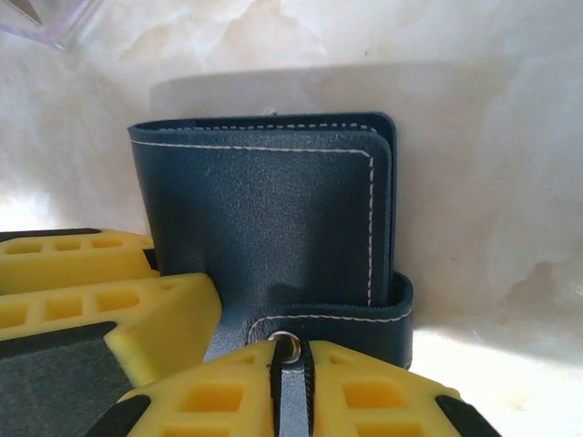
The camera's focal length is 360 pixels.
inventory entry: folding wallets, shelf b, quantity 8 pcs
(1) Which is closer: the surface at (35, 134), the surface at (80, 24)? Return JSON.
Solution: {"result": "surface at (80, 24)"}
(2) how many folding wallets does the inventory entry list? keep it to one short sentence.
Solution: the entry lists 8 pcs.
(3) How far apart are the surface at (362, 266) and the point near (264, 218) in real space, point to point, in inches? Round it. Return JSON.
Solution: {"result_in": 1}
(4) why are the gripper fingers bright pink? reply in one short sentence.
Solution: the gripper fingers aren't pink, they're yellow.
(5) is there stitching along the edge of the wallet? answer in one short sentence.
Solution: yes, there's a line of light stitching along its edge.
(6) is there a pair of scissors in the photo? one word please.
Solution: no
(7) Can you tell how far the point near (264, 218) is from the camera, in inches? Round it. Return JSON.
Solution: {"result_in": 4}
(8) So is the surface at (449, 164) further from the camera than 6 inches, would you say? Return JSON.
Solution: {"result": false}
